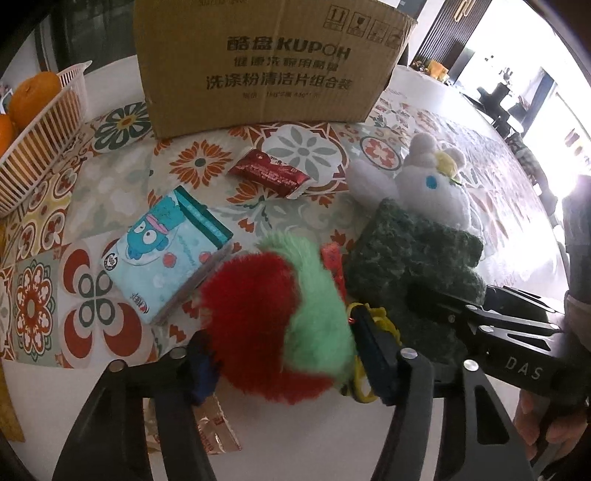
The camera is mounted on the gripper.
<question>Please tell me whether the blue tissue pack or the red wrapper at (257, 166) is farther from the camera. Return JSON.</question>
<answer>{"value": "red wrapper"}</answer>
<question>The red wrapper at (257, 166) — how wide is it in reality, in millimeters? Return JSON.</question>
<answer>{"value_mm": 23}</answer>
